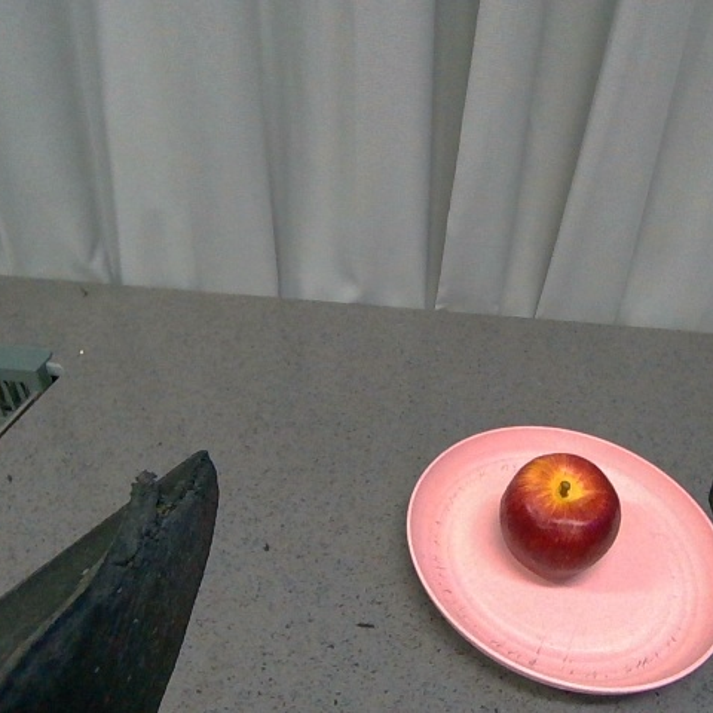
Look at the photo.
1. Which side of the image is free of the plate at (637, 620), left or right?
left
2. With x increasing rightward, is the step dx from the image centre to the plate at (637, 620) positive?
yes
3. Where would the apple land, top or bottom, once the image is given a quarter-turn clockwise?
bottom
